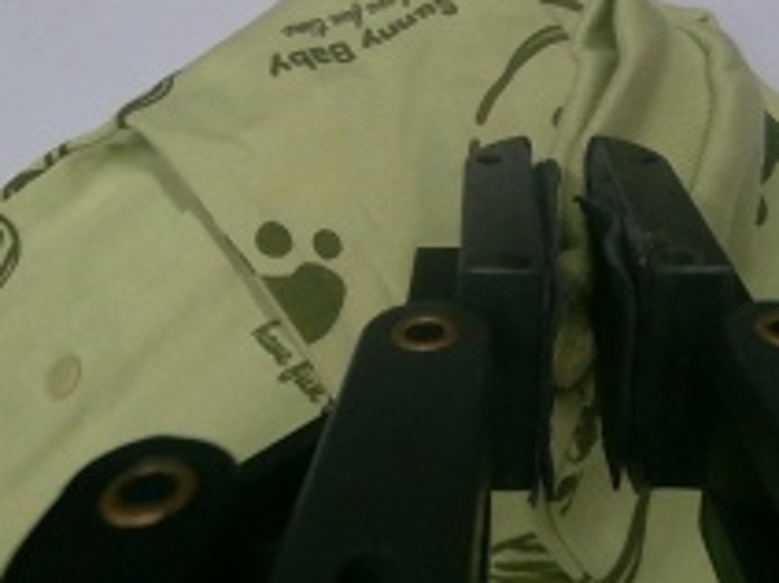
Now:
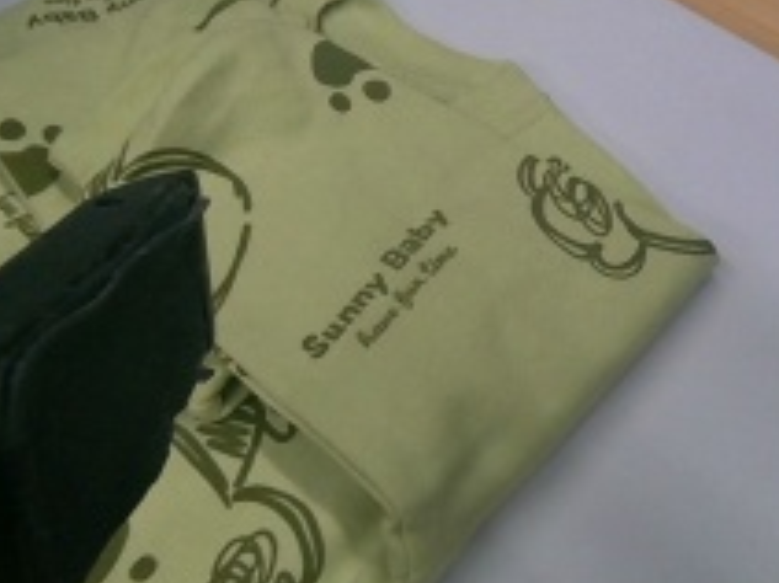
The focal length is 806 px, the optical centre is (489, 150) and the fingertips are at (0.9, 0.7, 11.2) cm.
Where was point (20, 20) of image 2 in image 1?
[259, 61]
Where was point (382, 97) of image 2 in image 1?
out of view
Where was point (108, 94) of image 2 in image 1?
[392, 184]
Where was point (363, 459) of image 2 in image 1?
out of view
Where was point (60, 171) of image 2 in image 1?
[343, 303]
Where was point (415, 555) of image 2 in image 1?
out of view
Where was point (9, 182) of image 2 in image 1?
[272, 308]
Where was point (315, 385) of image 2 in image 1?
out of view
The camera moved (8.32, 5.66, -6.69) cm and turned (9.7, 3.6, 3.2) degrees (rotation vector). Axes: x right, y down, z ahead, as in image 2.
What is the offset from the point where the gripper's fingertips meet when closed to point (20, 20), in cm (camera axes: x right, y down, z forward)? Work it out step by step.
Match in image 1: (259, 61)
Lens distortion: small
With the camera's turn undone = (259, 61) rotated by (-9.7, -3.6, -3.2) degrees = (203, 212)
Disparity in y = 212 - 20 = 192 px
Pixels from centre = 212 - 150 = 62 px
Depth = (focal length × move down - pixels from centre × move ahead) / disparity = (806 × 5.66 - 62 × (-6.69)) / 192 = (4561.96 - (-414.78)) / 192 = 4976.74 / 192 = 25.9 cm
Right of the camera = (x - centre x) × depth / focal length = (20 - 489) × 25.9 / 806 = -15.1 cm
Down from the camera = (y - centre y) × depth / focal length = (20 - 150) × 25.9 / 806 = -4.2 cm
From the fingertips = (right, down, depth) - fingertips = (-15.1, -4.2, 25.9) - (0.9, 0.7, 11.2) = (-16.0, -4.9, 14.7) cm
Would the fingertips close on that exact spot? no
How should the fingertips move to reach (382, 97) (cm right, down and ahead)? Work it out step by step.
Match in image 1: out of view, so can't triangulate
Depth ≈ 23.7 cm
Right of the camera = (x - centre x) × depth / focal length = (382 - 489) × 23.7 / 806 = -3.1 cm
Down from the camera = (y - centre y) × depth / focal length = (97 - 150) × 23.7 / 806 = -1.6 cm
From the fingertips = (right, down, depth) - fingertips = (-3.1, -1.6, 23.7) - (0.9, 0.7, 11.2) = (-4.0, -2.3, 12.5) cm
Would the fingertips close on that exact spot? no
